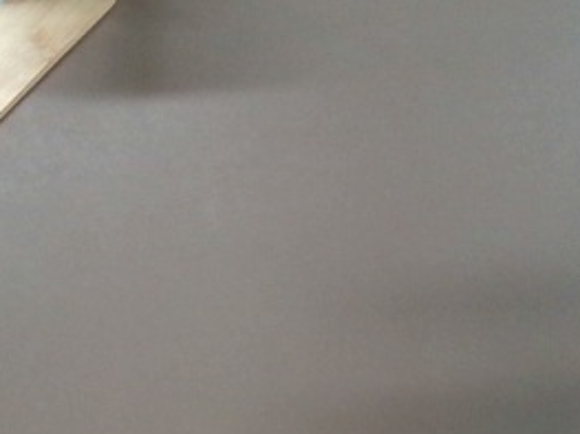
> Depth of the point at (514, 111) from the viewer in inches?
~24 inches
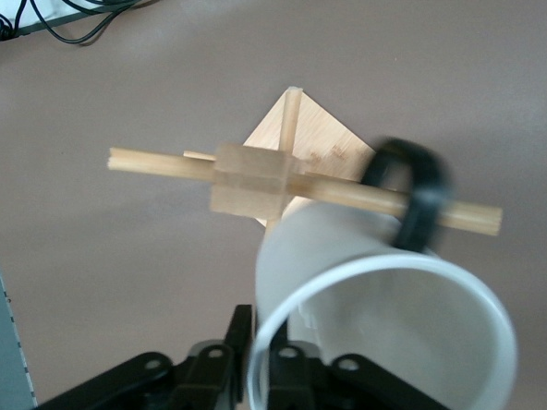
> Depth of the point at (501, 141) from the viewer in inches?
~17 inches
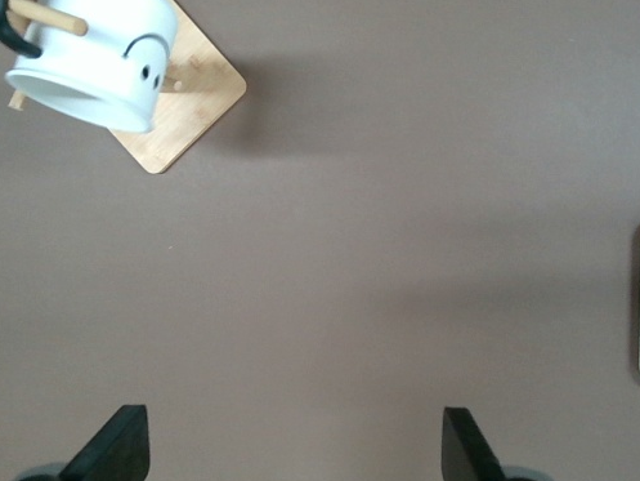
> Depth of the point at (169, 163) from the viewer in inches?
~24 inches
